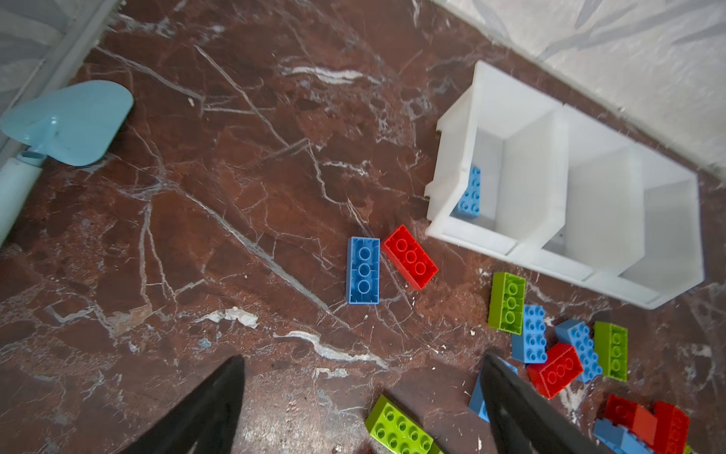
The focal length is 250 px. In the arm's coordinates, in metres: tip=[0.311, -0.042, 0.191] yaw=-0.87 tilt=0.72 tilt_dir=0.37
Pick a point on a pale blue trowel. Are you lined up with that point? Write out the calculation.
Pale blue trowel: pixel (71, 122)
Going straight down, the gripper lands at: (311, 315)
Offset right in the image ~ -0.211 m
Offset up in the image ~ 0.159 m
Image right, in the arm's axes = (cos(yaw), sin(yaw)) = (cos(-0.87), sin(-0.87)) = (0.645, -0.764)
Image up, in the arm's axes = (-sin(yaw), cos(yaw)) = (0.764, 0.645)
Move = offset right * image right + offset up * image up = -0.211 * (0.645, -0.764) + 0.159 * (0.764, 0.645) = (-0.015, 0.264) m
New position = tip + move = (0.311, -0.042) + (-0.015, 0.264) = (0.296, 0.222) m
Distance to move = sqrt((-0.015)**2 + 0.264**2) = 0.264 m
Lined up (within 0.02 m)? 0.264 >= 0.02, so no
